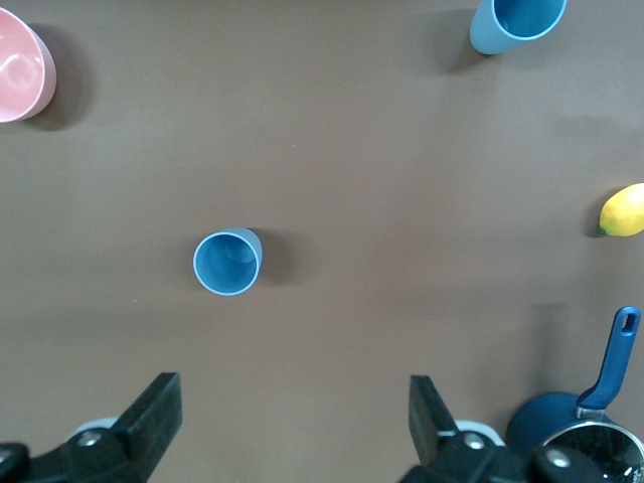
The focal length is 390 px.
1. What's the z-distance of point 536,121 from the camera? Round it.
Estimated at 53 cm.
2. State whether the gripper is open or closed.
It is open.
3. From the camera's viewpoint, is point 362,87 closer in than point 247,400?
yes
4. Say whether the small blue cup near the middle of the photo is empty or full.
The small blue cup is empty.
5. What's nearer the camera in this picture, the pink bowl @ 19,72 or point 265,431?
The pink bowl @ 19,72 is nearer the lens.
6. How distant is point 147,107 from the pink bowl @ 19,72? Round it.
I'd say 17 cm.
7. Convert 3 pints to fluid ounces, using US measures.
48 US fluid ounces
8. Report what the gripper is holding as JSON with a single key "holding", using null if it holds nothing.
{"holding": null}
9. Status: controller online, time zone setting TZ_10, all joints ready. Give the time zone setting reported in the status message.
TZ_10
